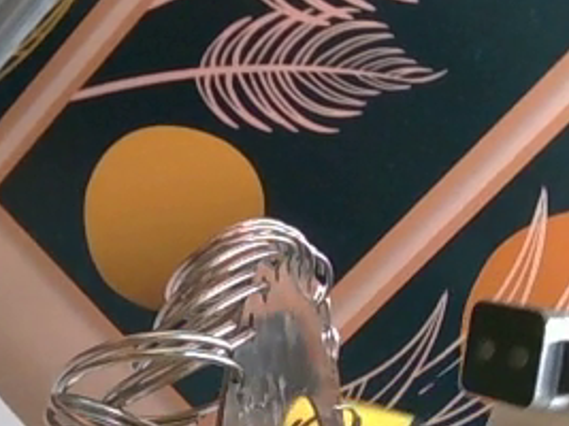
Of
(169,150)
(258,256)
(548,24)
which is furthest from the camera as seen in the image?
(169,150)

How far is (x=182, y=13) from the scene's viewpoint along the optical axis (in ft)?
2.624

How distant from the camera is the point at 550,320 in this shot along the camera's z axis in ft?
1.080

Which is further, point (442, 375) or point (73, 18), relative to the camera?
point (73, 18)

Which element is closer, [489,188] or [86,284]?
[489,188]

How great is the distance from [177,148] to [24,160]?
161 millimetres

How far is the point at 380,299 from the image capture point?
76.4 cm

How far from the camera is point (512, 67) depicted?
746 millimetres

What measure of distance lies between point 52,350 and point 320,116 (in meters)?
0.347

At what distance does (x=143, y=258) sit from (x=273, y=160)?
156mm

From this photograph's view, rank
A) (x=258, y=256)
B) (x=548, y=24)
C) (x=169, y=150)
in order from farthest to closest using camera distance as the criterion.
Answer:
(x=169, y=150), (x=548, y=24), (x=258, y=256)

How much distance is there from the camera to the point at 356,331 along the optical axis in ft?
2.515

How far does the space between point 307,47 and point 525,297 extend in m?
0.291

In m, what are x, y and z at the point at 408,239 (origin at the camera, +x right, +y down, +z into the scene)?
(0.108, 0.024, 0.760)

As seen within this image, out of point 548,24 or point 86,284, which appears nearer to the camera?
point 548,24

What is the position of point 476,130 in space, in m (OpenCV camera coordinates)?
(0.163, -0.070, 0.751)

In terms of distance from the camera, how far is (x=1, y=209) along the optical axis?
2.719 ft

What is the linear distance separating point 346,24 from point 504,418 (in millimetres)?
503

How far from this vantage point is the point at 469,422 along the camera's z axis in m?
0.748

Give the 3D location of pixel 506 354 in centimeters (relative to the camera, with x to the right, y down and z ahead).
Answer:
(8.7, 5.6, 33.9)

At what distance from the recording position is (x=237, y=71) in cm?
78.9

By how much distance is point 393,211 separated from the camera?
76.2 cm

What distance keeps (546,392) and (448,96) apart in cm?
46.7
